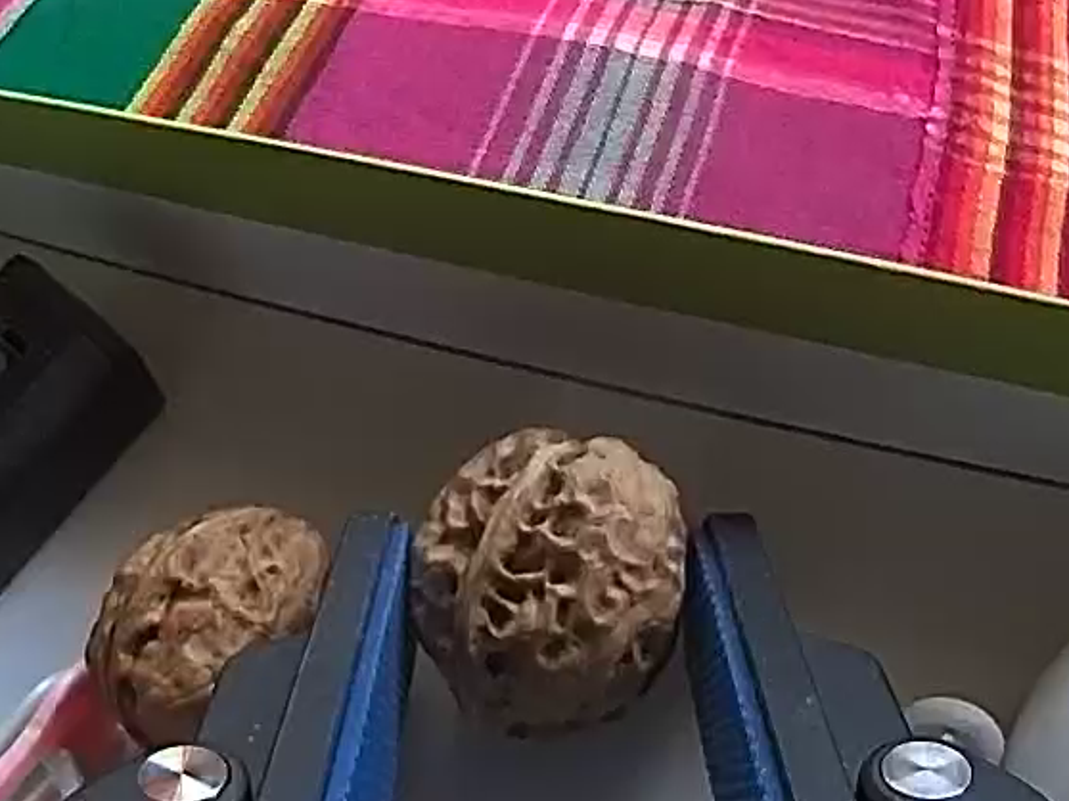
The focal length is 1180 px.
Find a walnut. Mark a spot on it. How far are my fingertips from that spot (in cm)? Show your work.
Where the fingertips would meet: at (546, 577), depth ≈ 12.9 cm
Walnut: at (550, 554), depth ≈ 10.7 cm
Ahead = object depth − fingertip depth = 10.7 − 12.9 = -2.2 cm
Right of the fingertips ≈ 0.0 cm
Down from the fingertips ≈ -0.9 cm
Straight-line distance = √(ahead² + right² + down²) = √((-2.2)² + 0.0² + (-0.9)²) = 2.4 cm
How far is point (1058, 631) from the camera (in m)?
0.122
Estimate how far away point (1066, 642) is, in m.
0.121
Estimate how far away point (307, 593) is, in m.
0.117
